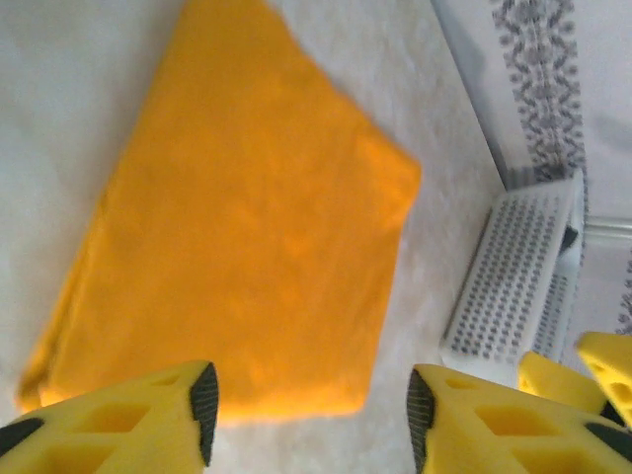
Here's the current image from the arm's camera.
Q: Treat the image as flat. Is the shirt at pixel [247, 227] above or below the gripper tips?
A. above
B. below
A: A.
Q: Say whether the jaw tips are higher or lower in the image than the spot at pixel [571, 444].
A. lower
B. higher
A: B.
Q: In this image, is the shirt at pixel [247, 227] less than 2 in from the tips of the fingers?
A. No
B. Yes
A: A.
